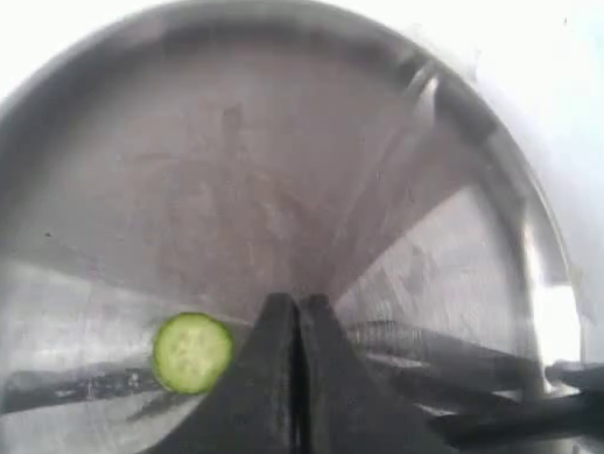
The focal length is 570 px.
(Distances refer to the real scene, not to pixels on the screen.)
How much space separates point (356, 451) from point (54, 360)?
0.143 meters

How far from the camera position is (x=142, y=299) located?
7.77 inches

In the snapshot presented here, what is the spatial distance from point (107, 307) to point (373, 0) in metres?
0.178

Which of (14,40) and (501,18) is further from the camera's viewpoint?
(501,18)

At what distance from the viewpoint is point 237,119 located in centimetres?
22.0

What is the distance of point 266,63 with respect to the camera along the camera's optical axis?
0.227m

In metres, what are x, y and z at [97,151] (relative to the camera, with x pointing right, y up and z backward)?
(-0.072, 0.027, -0.200)

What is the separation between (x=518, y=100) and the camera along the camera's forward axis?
0.949ft

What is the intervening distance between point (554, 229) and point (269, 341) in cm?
21.9

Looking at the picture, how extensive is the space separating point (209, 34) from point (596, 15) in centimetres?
23.8

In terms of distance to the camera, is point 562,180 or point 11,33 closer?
point 11,33

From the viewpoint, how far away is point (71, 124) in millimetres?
196

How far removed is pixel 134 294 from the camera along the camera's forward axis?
7.74 inches

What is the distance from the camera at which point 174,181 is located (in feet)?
0.682

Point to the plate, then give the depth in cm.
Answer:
[211, 139], 21.5 cm

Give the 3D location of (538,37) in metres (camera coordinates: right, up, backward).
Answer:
(0.126, 0.101, -0.304)

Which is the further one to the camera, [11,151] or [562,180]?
[562,180]

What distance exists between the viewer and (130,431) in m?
0.188

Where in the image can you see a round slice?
(192, 353)
